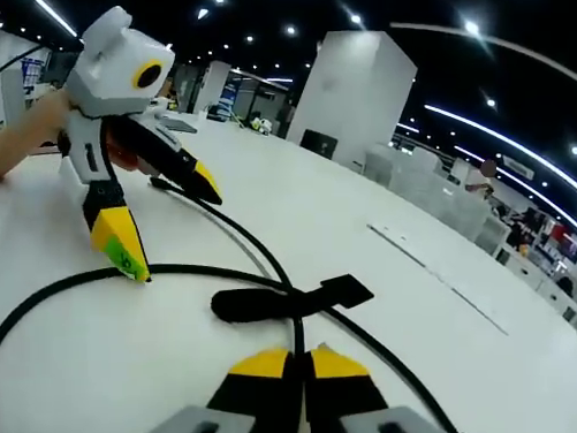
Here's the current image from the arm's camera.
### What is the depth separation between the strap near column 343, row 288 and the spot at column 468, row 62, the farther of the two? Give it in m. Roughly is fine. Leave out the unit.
2.0

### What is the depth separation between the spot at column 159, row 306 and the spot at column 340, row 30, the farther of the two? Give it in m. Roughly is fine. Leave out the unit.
2.6

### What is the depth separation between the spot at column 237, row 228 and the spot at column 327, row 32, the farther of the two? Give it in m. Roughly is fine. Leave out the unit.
2.7

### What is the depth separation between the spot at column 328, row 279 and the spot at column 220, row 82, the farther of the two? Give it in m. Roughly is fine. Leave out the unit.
5.7

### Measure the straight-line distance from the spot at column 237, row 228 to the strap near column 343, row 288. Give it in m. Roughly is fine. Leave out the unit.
0.1

